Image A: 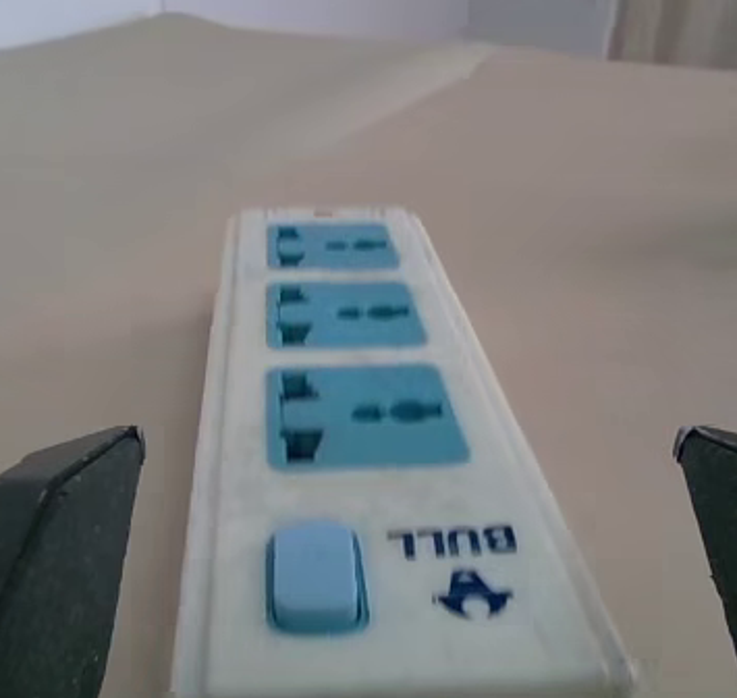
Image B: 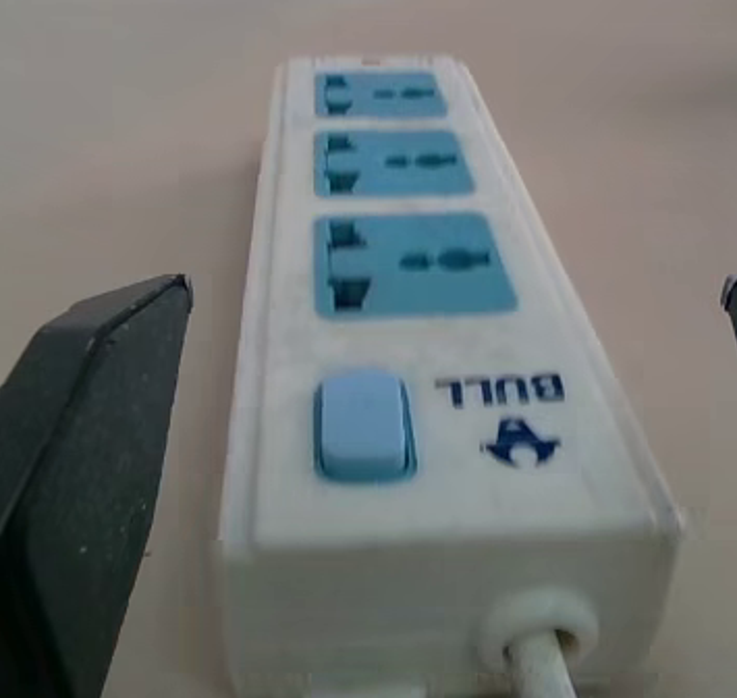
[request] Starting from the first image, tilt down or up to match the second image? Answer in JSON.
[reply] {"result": "down"}
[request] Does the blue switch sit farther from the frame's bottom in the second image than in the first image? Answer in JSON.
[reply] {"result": "yes"}
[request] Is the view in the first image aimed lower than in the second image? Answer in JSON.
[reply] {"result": "no"}
